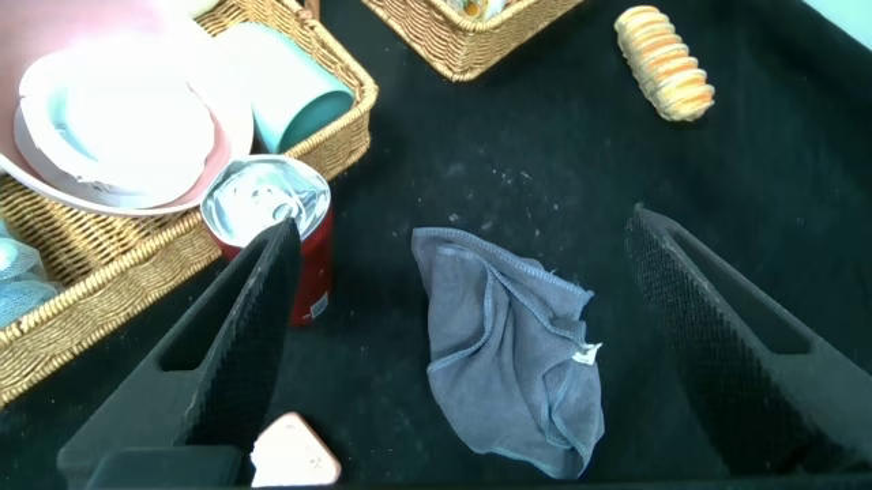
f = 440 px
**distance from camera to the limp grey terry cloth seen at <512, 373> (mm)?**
About 308 mm from the camera.

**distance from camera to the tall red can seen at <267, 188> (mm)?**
About 207 mm from the camera.

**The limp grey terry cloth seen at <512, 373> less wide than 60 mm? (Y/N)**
N

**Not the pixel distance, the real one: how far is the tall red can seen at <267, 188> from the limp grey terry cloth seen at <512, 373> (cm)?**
About 20.6 cm.

